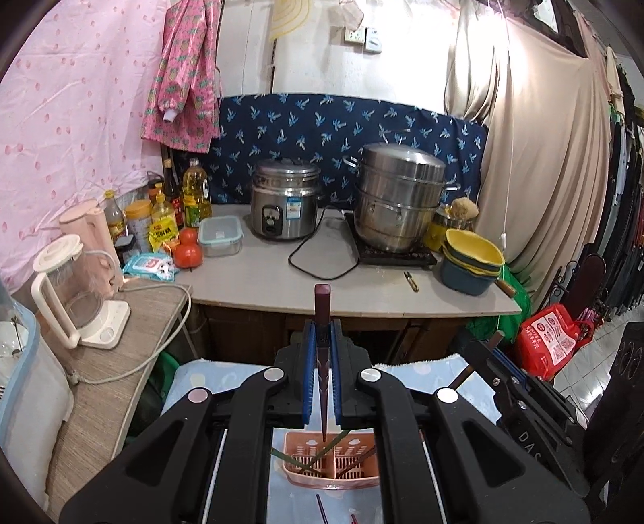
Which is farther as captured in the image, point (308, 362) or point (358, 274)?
point (358, 274)

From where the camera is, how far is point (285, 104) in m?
0.840

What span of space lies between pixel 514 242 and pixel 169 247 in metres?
1.477

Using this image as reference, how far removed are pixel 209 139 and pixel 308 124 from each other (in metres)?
0.404

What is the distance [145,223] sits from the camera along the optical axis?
65.6cm

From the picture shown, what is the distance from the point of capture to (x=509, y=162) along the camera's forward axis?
0.733 m

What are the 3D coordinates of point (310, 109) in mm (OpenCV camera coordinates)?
(-49, -606, 854)

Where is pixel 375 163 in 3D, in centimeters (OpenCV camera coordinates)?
(15.6, -28.8, 67.6)

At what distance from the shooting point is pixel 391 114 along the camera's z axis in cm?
86.3

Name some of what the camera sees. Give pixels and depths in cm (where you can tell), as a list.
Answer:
- light blue spotted cloth (226, 379): 43.1 cm
- kettle (77, 294)
- dark red-brown chopstick (323, 306): 11.2 cm
- pink slotted utensil basket (294, 470)
- steamer pot (399, 198): 68.2 cm
- rice cooker (284, 202): 77.3 cm

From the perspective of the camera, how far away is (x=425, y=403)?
68 millimetres

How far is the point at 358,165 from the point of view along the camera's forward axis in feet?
2.547

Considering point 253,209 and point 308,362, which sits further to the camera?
point 253,209

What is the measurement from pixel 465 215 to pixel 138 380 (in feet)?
3.583

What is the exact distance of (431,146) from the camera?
92.1 centimetres

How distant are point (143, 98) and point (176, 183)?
1.289 ft

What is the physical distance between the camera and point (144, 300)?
0.505 metres

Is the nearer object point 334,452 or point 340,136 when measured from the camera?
point 334,452
